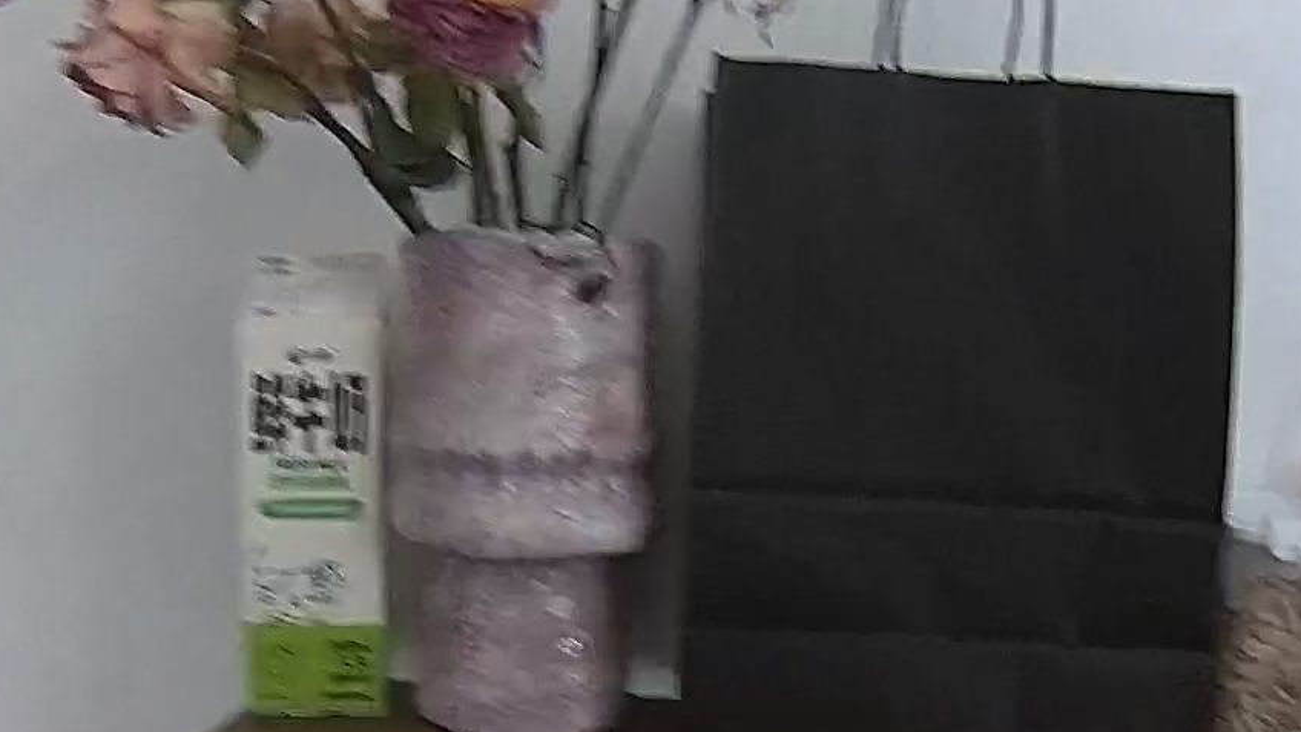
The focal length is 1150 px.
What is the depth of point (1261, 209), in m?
0.571
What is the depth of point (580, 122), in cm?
48.5
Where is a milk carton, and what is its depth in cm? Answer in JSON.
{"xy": [307, 344], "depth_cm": 54.7}
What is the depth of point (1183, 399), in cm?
48.1
